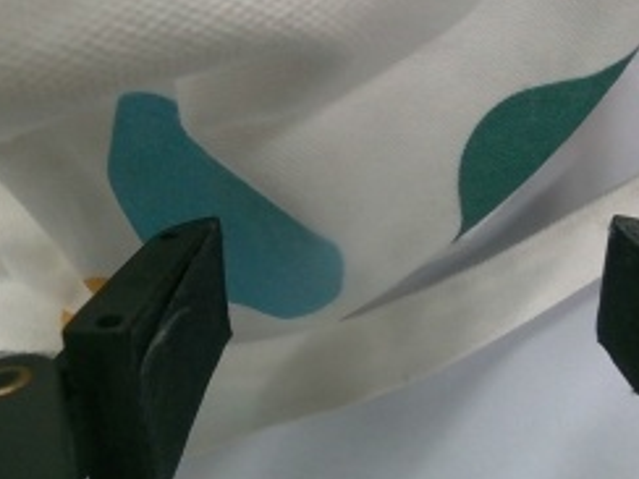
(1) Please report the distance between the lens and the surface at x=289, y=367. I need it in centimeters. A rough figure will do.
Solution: 19 cm
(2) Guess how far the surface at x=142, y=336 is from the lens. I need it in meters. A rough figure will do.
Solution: 0.07 m
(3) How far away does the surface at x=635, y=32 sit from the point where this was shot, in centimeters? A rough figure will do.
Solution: 13 cm
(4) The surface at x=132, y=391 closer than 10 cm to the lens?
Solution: yep
